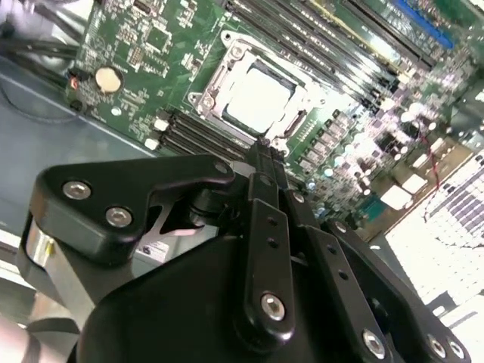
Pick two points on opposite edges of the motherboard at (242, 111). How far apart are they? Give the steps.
True span ≈ 32.1 cm
Endpoints: (82, 111), (455, 111)
Span in the image = 455 - 82 = 373 px
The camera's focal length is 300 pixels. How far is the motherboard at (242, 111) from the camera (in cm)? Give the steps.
Depth = focal length * true span / span in the image = 300 * 32.1 / 373 = 25.8 cm
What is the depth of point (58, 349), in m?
0.275
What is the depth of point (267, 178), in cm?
12.4
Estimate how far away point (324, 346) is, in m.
0.067
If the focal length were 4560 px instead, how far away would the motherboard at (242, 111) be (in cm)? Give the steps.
Depth = focal length * true span / span in the image = 4560 * 32.1 / 373 = 392.4 cm
